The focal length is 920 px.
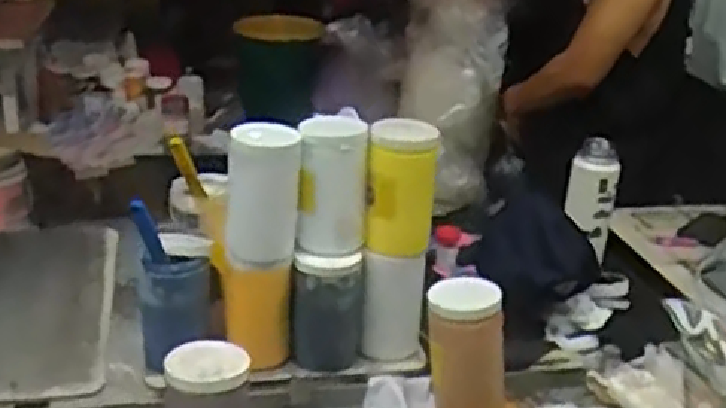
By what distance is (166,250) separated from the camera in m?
1.238

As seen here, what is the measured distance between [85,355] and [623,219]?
1.083 m

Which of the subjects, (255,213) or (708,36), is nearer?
(255,213)

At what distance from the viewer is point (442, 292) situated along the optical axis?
1.185 metres

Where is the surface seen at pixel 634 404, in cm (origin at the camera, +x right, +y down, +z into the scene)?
(36.0, 26.6, 121.6)

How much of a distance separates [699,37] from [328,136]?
5.564ft

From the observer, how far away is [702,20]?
8.553 feet

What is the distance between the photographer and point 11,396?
48.04 inches

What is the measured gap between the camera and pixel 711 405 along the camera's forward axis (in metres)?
1.173

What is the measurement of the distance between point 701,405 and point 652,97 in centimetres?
87.9

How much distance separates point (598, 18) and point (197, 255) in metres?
0.963

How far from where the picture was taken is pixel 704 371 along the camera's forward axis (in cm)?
120.5

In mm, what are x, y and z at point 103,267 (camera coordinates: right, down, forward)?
(-417, 102, 1484)

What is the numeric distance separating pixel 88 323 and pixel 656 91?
1.205m

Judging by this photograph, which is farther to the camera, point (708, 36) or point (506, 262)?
point (708, 36)

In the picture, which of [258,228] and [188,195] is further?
[188,195]

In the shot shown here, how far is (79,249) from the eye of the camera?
1.649m

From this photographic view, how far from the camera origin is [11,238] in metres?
1.663

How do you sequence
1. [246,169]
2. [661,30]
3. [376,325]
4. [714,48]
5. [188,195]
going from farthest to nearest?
1. [714,48]
2. [661,30]
3. [188,195]
4. [376,325]
5. [246,169]

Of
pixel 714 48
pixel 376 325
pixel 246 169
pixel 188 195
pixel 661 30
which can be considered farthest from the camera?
pixel 714 48

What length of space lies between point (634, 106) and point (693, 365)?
31.70 inches

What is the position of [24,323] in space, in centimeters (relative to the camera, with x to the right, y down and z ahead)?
(-56.2, 19.9, 153.4)

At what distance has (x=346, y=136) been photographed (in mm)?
1238
